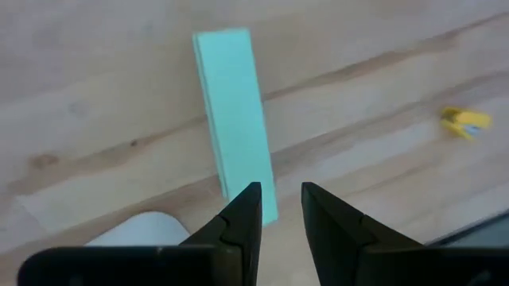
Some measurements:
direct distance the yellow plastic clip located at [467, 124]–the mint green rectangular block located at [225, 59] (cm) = 22
